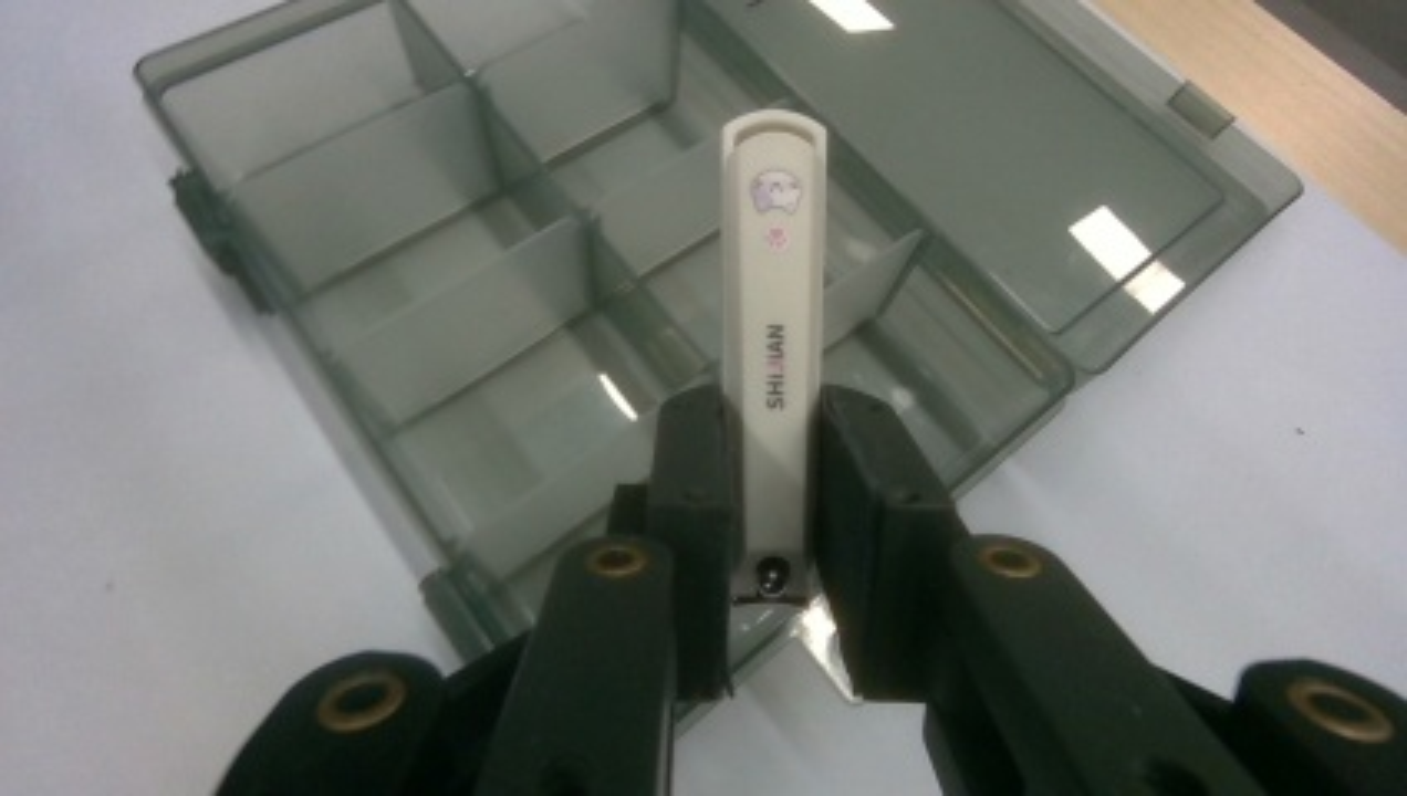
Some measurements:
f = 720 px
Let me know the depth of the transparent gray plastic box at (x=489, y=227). 0.206 m
